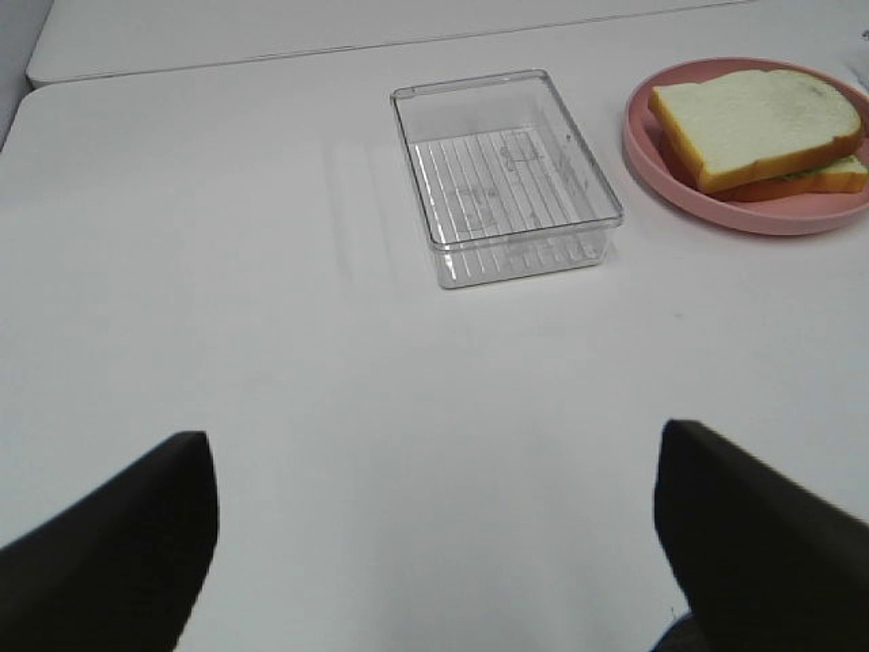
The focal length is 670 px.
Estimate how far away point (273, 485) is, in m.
0.38
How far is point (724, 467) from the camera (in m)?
0.10
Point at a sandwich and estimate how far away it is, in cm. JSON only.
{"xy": [754, 131], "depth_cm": 50.4}
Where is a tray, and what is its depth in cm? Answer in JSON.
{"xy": [504, 177], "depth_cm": 55.4}
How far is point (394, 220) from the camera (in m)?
0.52
